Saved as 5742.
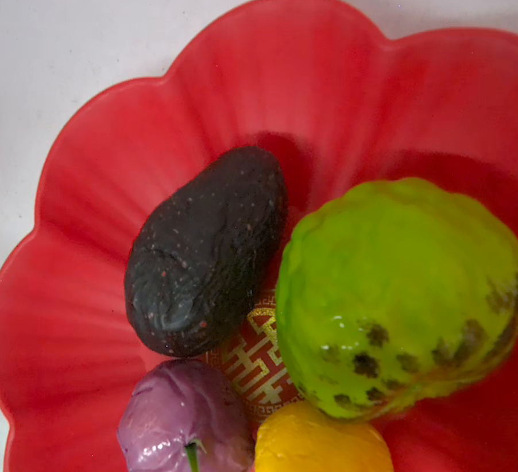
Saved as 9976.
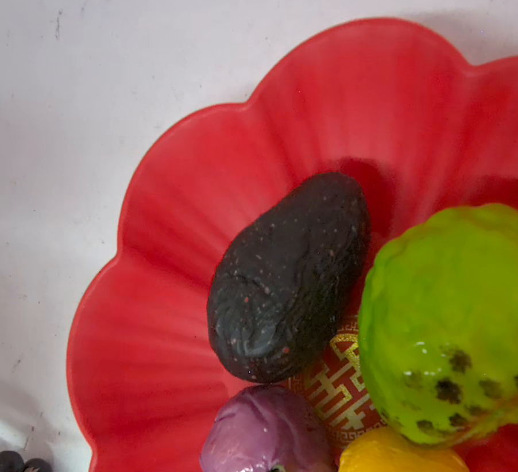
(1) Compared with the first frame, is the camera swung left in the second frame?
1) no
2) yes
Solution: 2
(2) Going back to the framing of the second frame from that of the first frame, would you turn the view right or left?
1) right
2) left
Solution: 2
